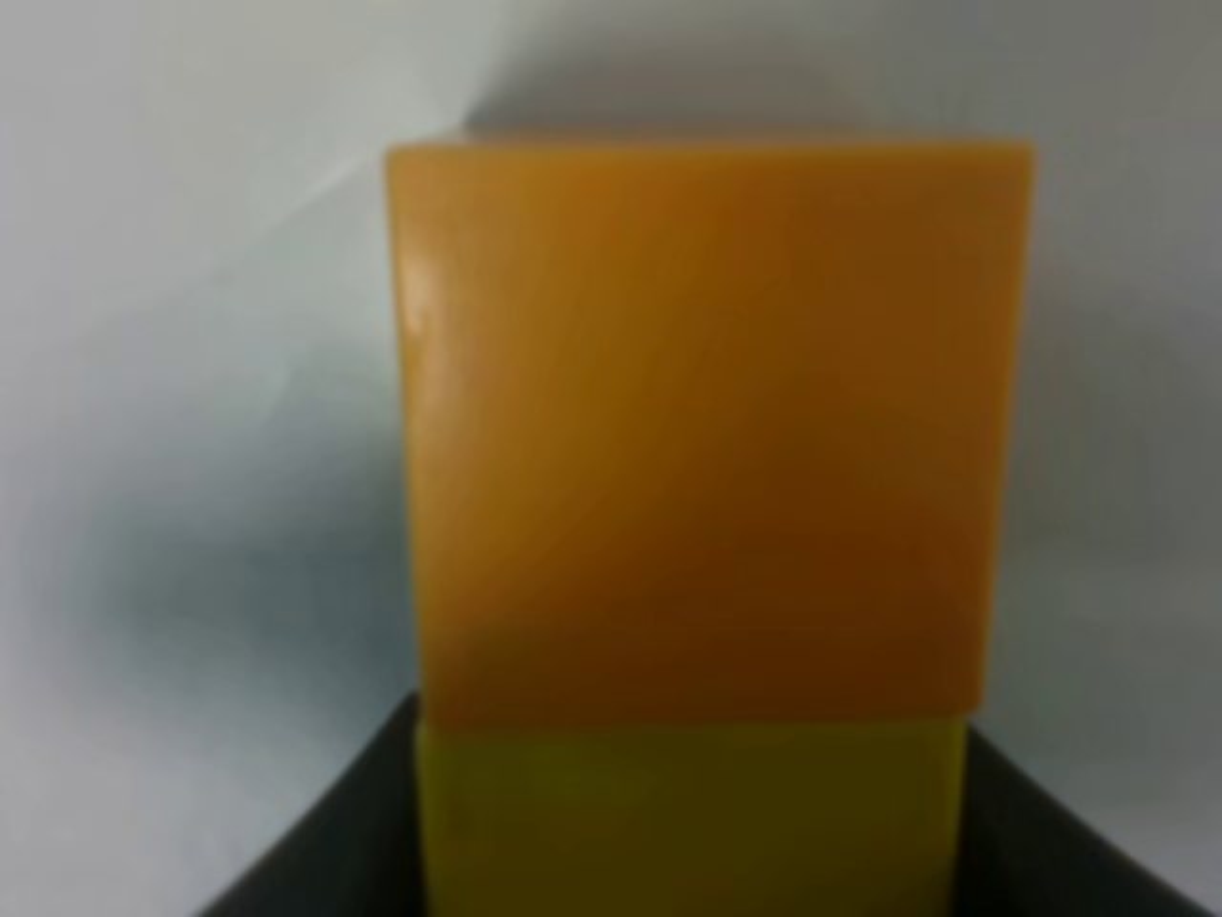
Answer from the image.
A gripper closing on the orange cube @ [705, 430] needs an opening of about 1.9 in.
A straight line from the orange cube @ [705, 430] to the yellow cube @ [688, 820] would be 1.4 in long.
